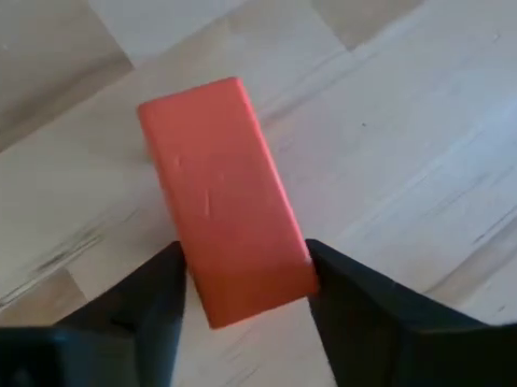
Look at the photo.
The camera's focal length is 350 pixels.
Input: Euclidean distance, fingertips → the red cuboid block at 225,194?
Output: I'd put it at 27 mm.
